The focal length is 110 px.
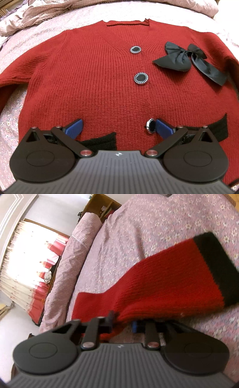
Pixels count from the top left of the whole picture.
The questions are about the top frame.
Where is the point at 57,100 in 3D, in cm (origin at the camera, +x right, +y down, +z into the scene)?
(-9.4, 1.0, 15.1)

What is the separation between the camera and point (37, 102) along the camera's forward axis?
0.14m

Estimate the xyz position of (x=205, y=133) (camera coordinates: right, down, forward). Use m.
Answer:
(0.076, 0.035, 0.072)

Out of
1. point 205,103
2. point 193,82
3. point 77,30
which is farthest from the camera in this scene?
point 77,30

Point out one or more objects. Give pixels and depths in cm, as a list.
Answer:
- red knit cardigan (97, 71): 17.8 cm
- black bow (185, 59): 19.1 cm
- lowest button (151, 127): 13.2 cm

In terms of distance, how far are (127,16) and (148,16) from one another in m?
0.09

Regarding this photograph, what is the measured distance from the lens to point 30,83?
0.16 metres

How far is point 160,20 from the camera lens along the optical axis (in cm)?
31.7

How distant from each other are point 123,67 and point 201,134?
5.87 inches

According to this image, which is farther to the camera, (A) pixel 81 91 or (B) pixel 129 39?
(B) pixel 129 39

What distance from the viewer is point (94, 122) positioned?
139mm

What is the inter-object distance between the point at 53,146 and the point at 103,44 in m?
0.21

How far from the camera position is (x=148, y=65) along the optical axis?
0.601 feet

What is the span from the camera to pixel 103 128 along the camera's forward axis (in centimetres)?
13.6

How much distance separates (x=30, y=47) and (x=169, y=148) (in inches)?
17.29

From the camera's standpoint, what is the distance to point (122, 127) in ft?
0.45

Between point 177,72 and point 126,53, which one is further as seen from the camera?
point 126,53

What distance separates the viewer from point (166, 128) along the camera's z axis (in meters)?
0.10
